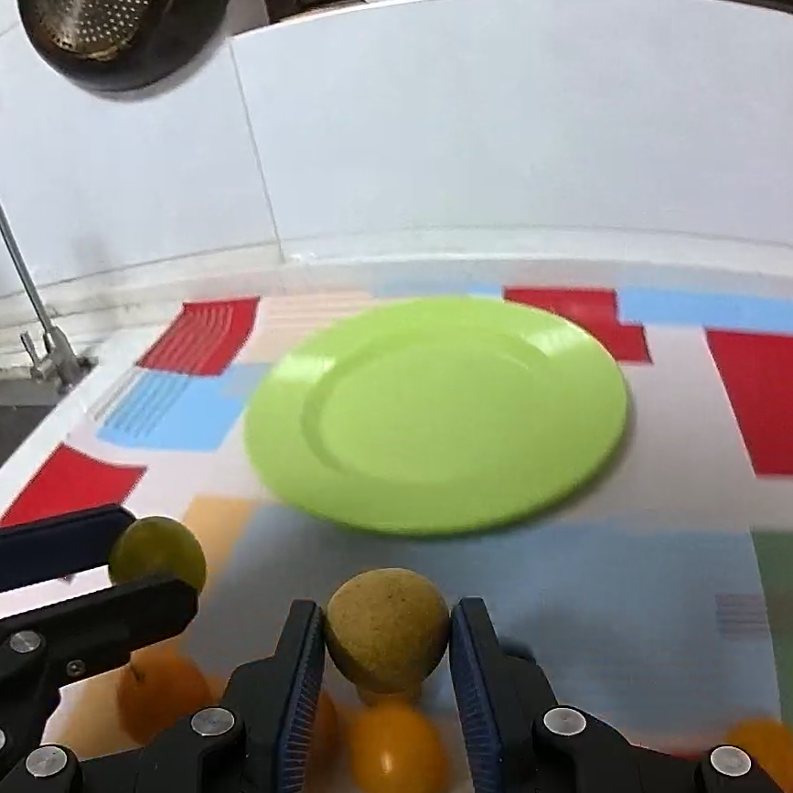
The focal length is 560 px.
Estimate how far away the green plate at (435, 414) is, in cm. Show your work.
Actual size ~ 21.3 cm
Opposite edges: (245, 435), (627, 397)
Size in the image = sqrt((627 - 245)**2 + (435 - 397)**2) = 384 px
Distance = focal length * actual size / size in the image = 560 * 21.3 / 384 = 31.1 cm
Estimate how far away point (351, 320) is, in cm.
39.2
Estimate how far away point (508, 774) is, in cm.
6.8
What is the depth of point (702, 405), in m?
0.298
